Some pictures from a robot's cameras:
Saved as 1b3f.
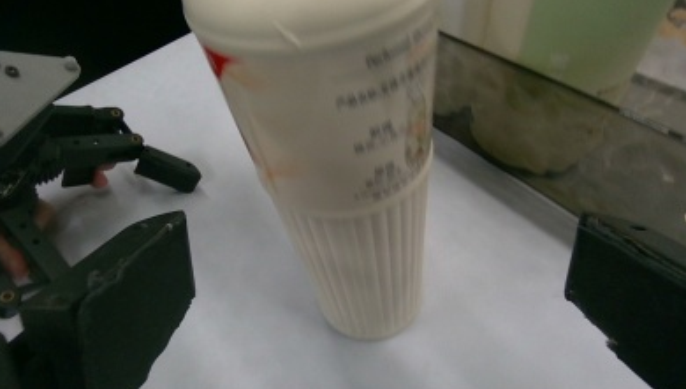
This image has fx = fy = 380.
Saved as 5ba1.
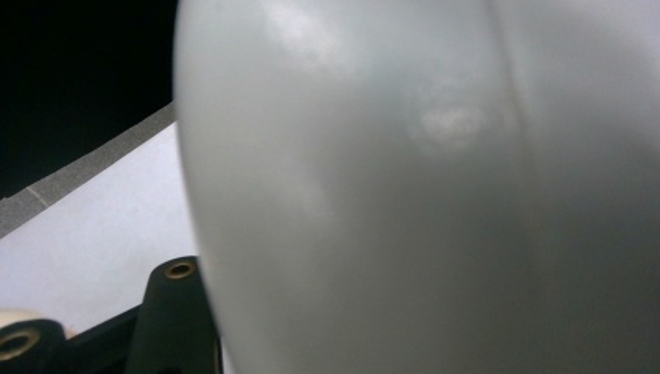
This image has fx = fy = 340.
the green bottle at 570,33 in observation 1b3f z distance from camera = 17.2 centimeters
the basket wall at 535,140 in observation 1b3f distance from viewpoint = 21.1 centimeters
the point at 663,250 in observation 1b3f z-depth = 6.6 centimeters
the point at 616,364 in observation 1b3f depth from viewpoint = 17.3 centimeters
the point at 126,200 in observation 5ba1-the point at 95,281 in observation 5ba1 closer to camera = the point at 95,281 in observation 5ba1
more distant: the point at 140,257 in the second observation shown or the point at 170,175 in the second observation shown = the point at 170,175 in the second observation shown
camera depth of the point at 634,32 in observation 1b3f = 16.7 centimeters
